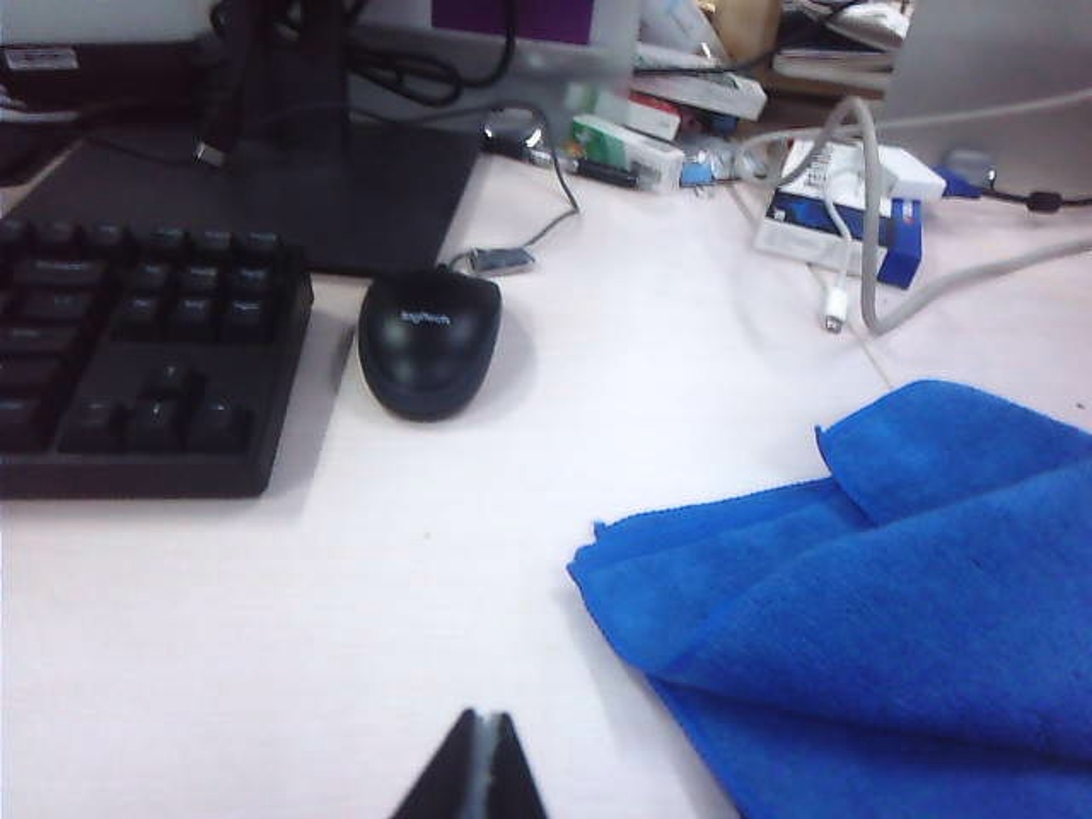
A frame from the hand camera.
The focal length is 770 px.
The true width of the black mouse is 57 mm.
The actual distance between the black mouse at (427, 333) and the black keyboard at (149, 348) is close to 105 mm.
